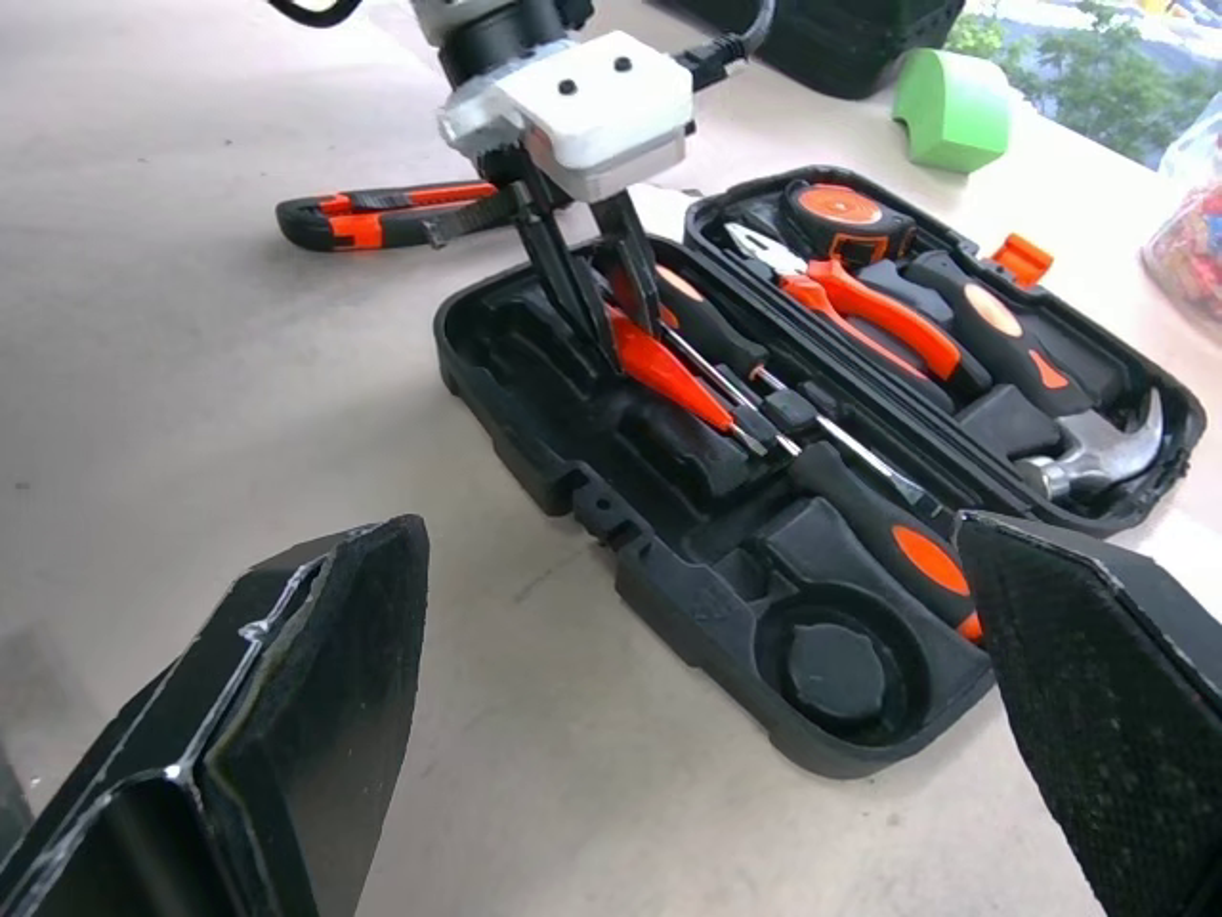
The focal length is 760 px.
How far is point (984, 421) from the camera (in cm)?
29.0
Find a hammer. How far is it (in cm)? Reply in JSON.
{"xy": [1100, 457], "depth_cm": 29.6}
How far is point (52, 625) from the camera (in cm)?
22.6
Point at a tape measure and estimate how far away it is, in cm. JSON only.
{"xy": [837, 220], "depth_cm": 36.0}
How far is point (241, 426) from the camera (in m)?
0.278
